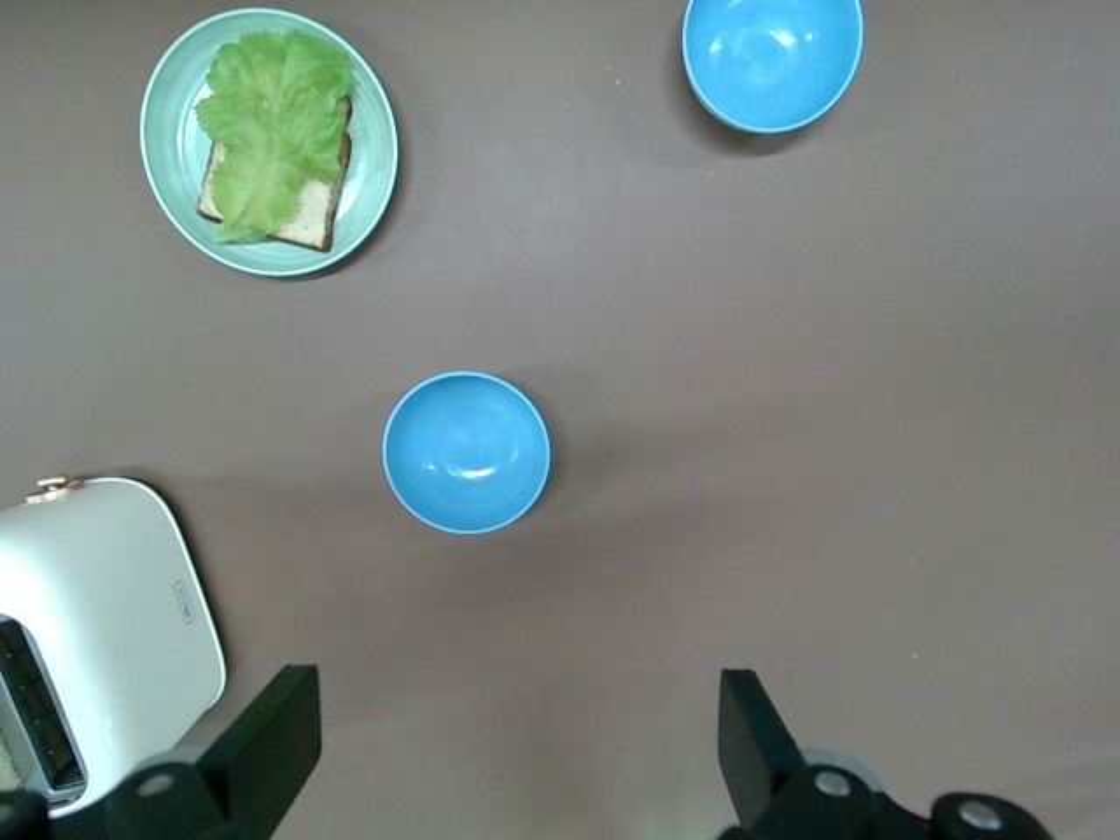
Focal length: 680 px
Determine the physical width of the blue bowl near column 464, row 447.

13.5 centimetres wide.

How far would I have to move to get from the green bowl near column 172, row 140 to the blue bowl near column 464, row 447 in a straight line?

I get 34.0 centimetres.

Tell me the distance from the viewpoint to the blue bowl near column 464, row 447.

Maybe 59.3 centimetres.

